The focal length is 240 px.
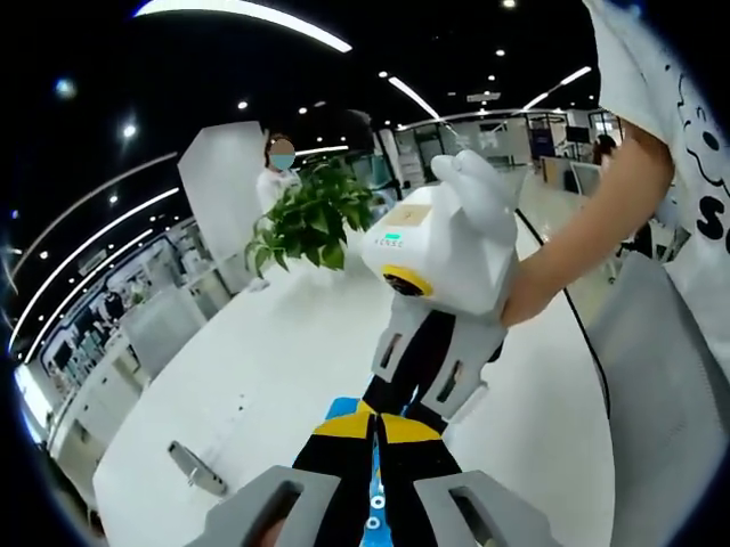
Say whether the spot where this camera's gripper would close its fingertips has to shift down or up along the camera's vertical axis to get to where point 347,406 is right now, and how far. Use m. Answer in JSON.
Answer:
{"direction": "down", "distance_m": 0.082}

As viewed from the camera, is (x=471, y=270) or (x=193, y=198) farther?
(x=193, y=198)

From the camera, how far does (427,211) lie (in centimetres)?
10.1

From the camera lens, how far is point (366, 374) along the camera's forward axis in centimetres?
37.9

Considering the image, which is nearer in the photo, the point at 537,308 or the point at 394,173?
the point at 537,308

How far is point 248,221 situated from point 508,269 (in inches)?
133.83

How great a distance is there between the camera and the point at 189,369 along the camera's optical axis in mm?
538

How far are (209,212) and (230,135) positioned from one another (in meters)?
1.137

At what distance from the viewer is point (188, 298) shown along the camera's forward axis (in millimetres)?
1912

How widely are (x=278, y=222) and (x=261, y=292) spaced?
1.281ft

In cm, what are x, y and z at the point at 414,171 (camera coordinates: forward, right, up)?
(517.5, 85.7, 298.2)

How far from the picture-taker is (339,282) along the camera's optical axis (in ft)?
2.361

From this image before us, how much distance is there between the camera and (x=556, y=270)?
0.147 meters

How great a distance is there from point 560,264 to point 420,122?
6.049 m

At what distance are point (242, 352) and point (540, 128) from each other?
21.816ft

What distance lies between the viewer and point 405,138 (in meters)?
4.776

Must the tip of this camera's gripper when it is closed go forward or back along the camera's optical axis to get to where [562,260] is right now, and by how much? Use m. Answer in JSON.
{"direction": "forward", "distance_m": 0.028}

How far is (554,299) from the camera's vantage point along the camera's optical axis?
14.75 inches

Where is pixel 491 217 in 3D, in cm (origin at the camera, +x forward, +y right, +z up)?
(9.1, 4.8, 3.4)

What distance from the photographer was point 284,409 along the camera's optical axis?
35.4 cm

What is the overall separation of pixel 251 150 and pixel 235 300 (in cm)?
294.1

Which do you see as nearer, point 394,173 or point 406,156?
point 394,173

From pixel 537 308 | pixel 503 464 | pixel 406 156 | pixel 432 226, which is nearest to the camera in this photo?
pixel 432 226

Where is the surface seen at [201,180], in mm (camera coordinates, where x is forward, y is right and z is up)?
(2371, -2453, 1598)

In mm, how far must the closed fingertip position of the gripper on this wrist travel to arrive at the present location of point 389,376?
40

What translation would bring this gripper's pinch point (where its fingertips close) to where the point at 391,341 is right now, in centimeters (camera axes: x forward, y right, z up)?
(5.0, 0.6, 2.7)

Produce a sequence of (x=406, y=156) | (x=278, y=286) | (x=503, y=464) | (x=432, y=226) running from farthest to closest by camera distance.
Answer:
(x=406, y=156)
(x=278, y=286)
(x=503, y=464)
(x=432, y=226)
